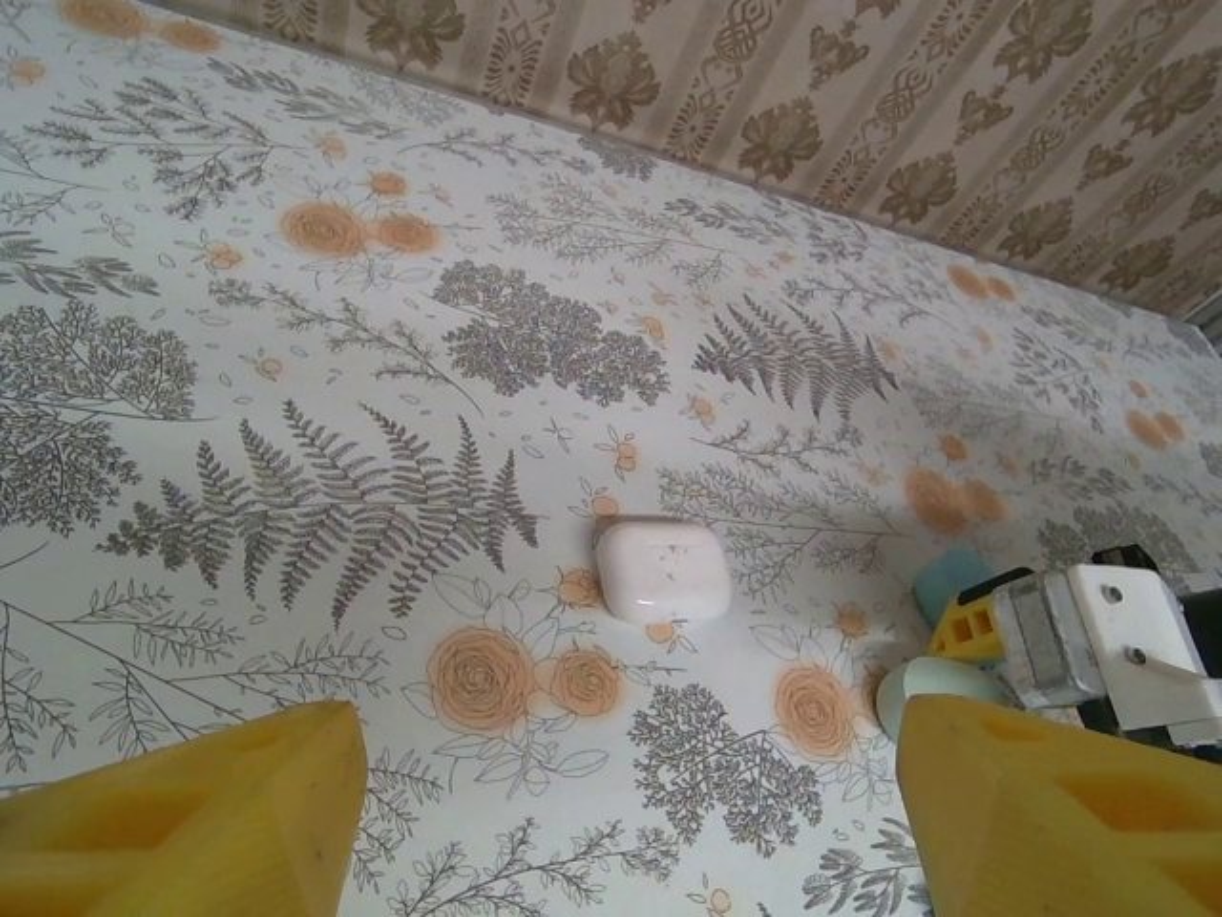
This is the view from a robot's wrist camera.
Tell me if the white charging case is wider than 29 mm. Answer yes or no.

yes

